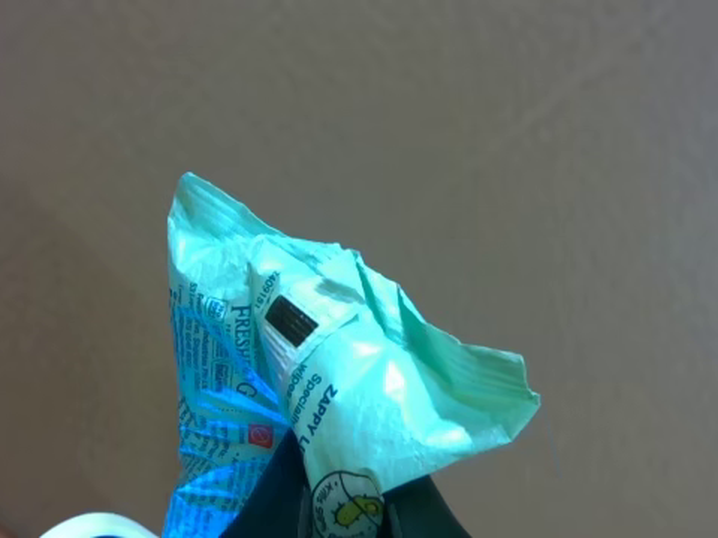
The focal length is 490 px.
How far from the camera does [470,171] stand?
174 millimetres

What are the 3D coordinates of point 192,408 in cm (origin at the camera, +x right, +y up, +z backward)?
(-3.6, -3.0, -10.2)

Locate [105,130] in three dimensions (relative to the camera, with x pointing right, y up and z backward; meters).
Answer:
(-0.086, 0.047, -0.162)

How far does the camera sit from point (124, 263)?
17.1 cm

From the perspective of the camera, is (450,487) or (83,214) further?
(450,487)

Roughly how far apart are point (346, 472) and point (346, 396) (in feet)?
0.04

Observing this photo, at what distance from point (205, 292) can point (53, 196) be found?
4.34 inches

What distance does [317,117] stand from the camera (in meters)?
0.17

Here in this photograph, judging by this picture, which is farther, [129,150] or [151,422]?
[151,422]

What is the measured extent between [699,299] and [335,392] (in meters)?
0.18

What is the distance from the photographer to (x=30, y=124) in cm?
15.9

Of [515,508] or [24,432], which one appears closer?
[24,432]

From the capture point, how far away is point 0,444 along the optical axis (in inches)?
7.33

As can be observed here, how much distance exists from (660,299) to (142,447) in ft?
0.69

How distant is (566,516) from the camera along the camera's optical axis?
210 mm

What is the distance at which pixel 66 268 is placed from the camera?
6.69 inches

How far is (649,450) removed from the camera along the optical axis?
20.3cm

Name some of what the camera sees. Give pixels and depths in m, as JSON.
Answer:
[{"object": "crumpled pale-green wipes packet", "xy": [325, 375], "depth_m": 0.075}]
